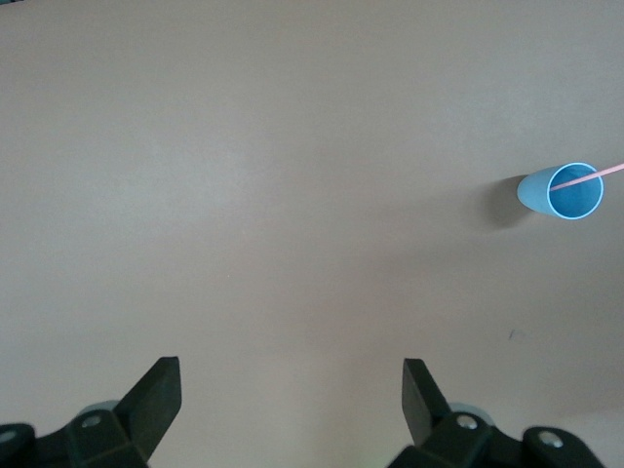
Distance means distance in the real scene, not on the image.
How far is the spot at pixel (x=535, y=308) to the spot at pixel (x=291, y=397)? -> 44.8 cm
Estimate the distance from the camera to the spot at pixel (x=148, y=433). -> 12.3 cm
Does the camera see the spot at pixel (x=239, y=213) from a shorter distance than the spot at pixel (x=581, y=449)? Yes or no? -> no
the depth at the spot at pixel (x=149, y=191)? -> 61.6 cm
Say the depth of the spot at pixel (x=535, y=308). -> 63.8 cm
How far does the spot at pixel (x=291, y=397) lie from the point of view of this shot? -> 66.2 cm
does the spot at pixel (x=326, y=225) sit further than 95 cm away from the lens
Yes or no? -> no
